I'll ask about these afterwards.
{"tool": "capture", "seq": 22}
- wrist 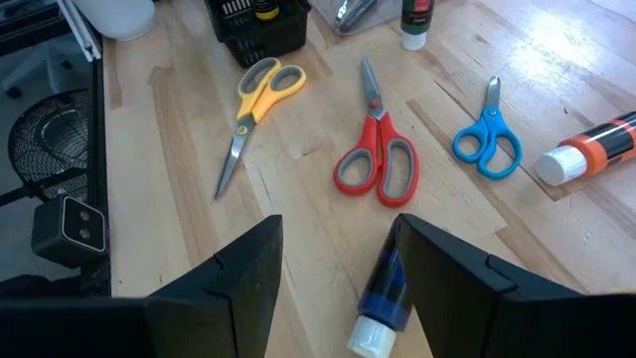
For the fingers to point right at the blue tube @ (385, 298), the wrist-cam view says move down.
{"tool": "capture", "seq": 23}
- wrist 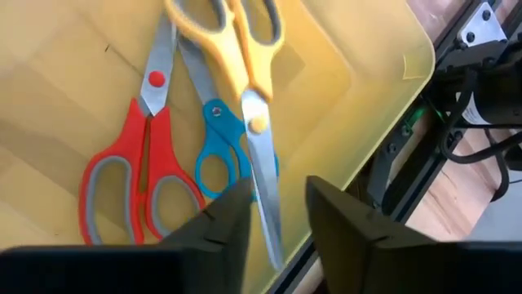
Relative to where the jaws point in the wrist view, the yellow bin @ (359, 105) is 0.008 metres up.
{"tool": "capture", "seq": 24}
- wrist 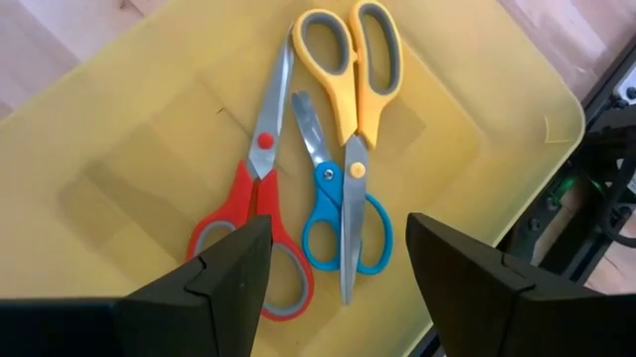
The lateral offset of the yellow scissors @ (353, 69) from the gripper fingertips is 0.014 metres to the right.
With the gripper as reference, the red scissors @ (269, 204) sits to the left.
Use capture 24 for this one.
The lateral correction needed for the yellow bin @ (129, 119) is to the left.
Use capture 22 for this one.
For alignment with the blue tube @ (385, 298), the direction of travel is right.
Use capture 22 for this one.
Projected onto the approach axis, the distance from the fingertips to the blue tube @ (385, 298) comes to 0.072 metres.
